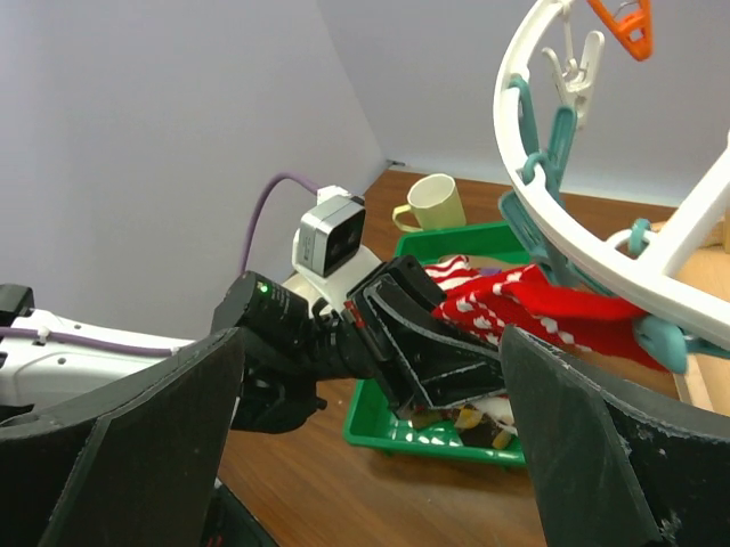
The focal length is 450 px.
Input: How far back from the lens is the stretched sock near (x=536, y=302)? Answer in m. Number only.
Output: 0.195
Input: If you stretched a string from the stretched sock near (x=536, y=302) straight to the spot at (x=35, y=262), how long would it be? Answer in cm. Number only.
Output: 72.4
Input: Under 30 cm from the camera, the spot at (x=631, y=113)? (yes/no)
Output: no
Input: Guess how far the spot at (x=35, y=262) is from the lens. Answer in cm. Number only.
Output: 64.7
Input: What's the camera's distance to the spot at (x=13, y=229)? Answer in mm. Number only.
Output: 619
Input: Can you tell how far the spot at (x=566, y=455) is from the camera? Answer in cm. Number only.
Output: 9.9
